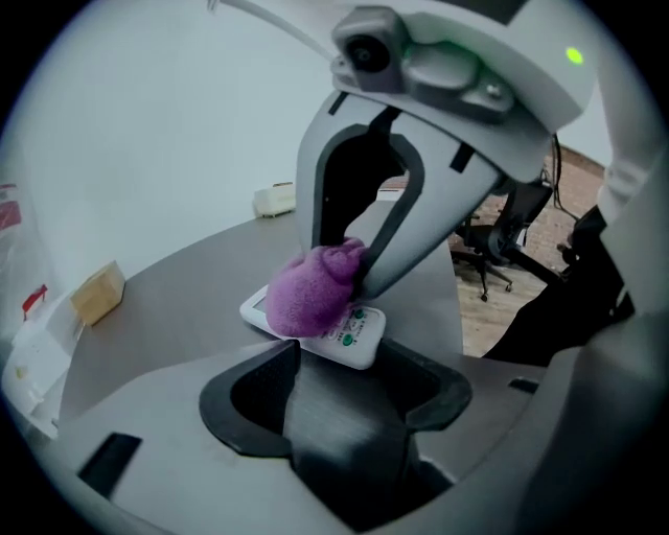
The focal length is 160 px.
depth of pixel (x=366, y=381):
92 mm
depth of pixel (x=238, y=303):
174 mm
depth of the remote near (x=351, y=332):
101 mm
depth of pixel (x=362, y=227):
389 mm
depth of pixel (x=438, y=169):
64 mm
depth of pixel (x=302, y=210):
108 mm
